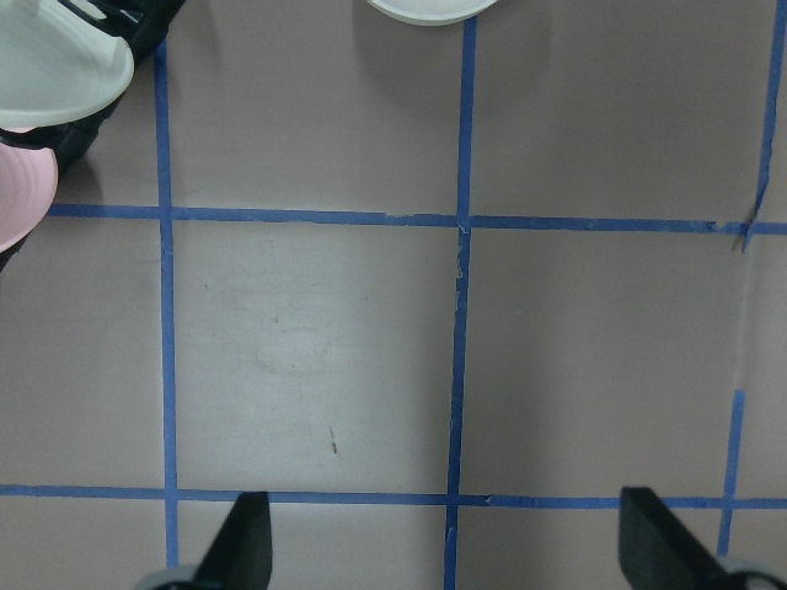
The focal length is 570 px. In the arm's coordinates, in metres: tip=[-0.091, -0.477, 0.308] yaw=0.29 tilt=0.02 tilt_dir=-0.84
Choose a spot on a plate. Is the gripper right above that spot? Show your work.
Plate: pixel (64, 68)
Where the gripper would land: (408, 319)
Gap right in the image ≈ -0.229 m
Gap up in the image ≈ 0.184 m
Image right, in the arm's axes = (cos(yaw), sin(yaw)) = (cos(0.29), sin(0.29)) = (0.958, 0.286)
Image up, in the arm's axes = (-sin(yaw), cos(yaw)) = (-0.286, 0.958)
Move = gap right × image right + gap up × image up = -0.229 × (0.958, 0.286) + 0.184 × (-0.286, 0.958) = (-0.272, 0.111) m
Target = tip + move = (-0.091, -0.477) + (-0.272, 0.111) = (-0.363, -0.366) m
Length of the move = √((-0.272)² + 0.111²) = 0.294 m
Lined up (within 0.02 m)? 0.294 ≥ 0.02, so no
